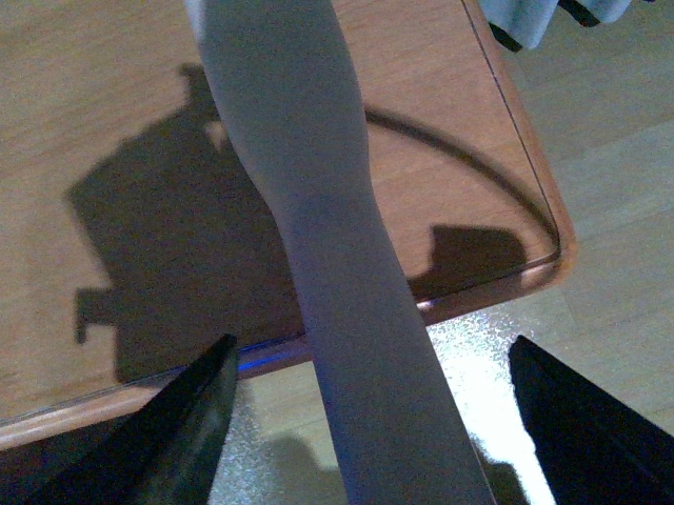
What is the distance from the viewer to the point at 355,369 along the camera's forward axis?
0.298ft

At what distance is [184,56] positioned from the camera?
0.178 m

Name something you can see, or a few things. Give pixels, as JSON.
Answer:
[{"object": "long pale brush", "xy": [304, 158]}]

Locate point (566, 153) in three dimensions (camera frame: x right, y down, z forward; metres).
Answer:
(0.342, -0.157, 0.623)

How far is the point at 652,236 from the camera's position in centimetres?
59.7

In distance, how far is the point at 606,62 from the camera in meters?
0.632

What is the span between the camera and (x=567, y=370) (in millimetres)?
85

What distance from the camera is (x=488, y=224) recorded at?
146 mm

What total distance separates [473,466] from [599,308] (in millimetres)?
616

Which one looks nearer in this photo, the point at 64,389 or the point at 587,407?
the point at 587,407

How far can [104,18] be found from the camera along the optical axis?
0.188 meters

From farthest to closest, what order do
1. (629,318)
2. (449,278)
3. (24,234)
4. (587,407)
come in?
(629,318) > (24,234) > (449,278) > (587,407)

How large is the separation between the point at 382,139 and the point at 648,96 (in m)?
0.666

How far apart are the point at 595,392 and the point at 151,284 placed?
0.493ft

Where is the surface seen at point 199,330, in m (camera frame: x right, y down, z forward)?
(-0.052, 0.028, 0.158)

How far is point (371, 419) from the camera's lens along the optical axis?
8.7 cm

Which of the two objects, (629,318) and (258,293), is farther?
(629,318)
